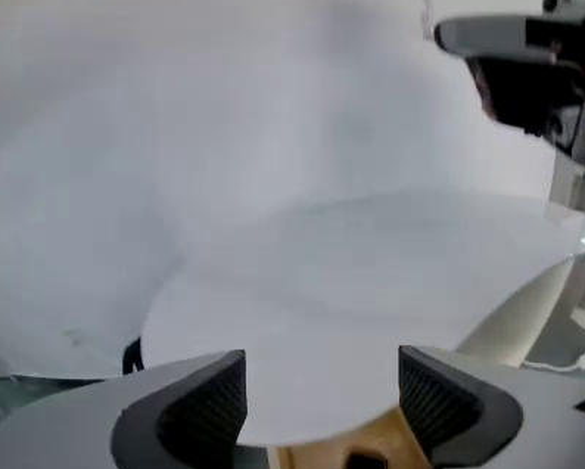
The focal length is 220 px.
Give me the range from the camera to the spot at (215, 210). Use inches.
26.5 inches
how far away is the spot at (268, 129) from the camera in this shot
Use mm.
605 millimeters
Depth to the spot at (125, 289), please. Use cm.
73.6 centimeters
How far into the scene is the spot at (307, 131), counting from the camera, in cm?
61.9 centimeters
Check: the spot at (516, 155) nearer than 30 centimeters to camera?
No
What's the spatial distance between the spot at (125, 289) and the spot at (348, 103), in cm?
99.3 centimeters
